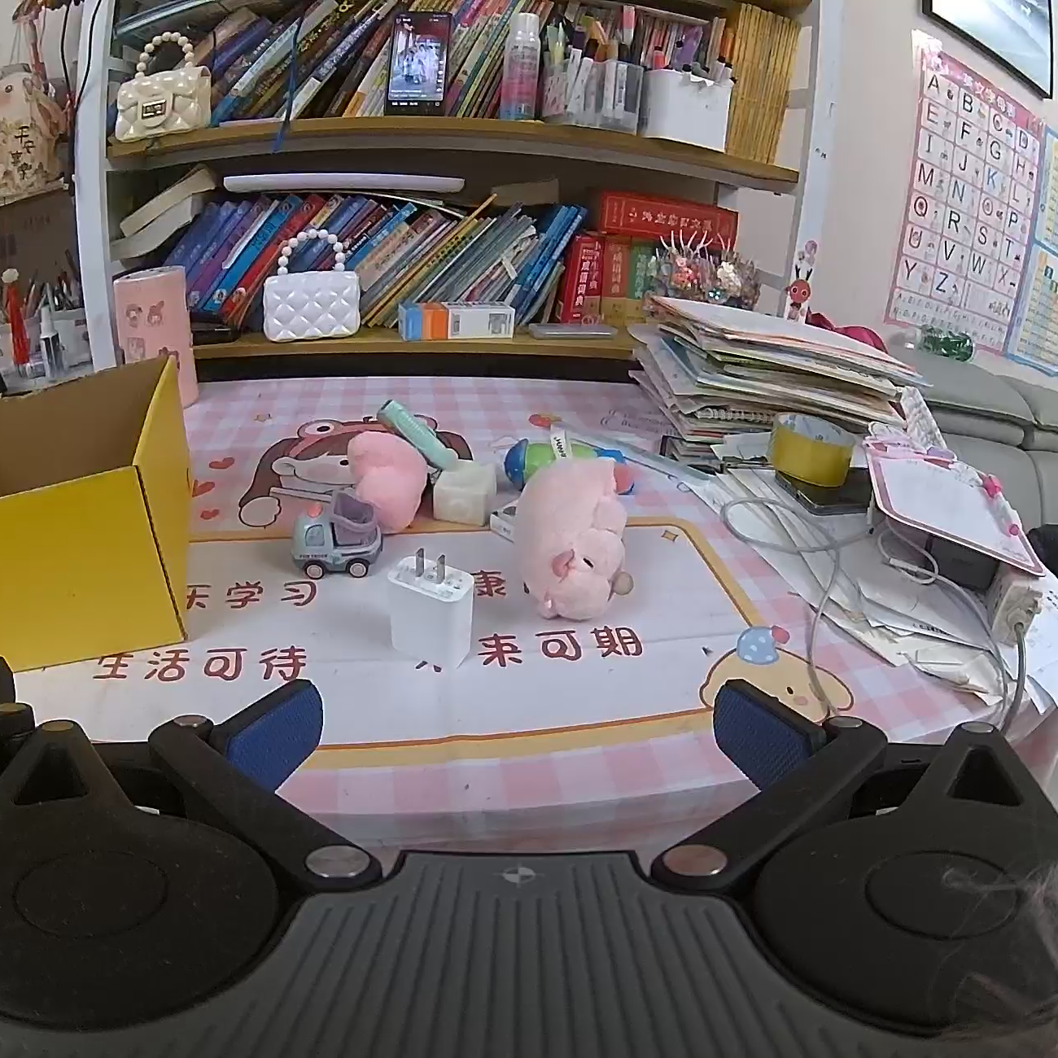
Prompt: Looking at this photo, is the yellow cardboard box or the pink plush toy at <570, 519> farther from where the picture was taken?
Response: the pink plush toy

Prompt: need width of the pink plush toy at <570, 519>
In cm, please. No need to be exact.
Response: 7 centimetres

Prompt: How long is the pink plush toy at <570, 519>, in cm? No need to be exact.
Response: 11 centimetres

